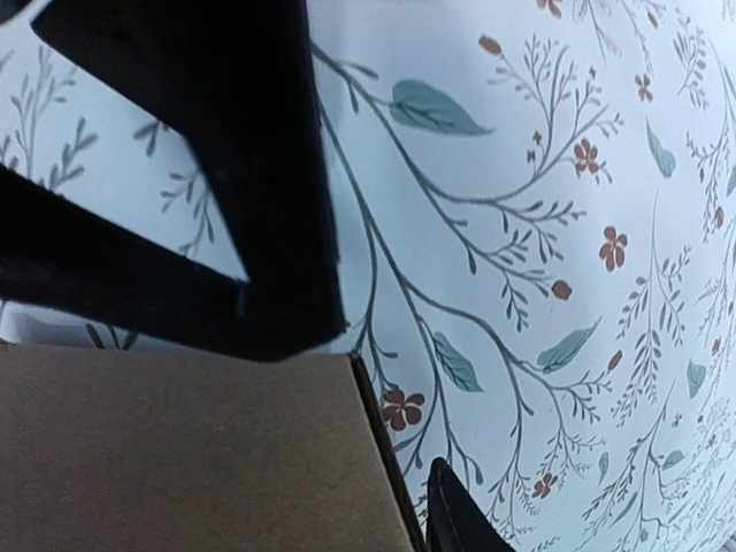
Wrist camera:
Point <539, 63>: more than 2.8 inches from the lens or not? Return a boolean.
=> true
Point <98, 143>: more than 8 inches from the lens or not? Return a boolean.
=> false
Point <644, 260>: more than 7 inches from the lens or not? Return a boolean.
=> false
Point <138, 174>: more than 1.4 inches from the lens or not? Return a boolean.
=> true
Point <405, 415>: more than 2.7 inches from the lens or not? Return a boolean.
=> true
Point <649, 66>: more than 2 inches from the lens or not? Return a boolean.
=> true
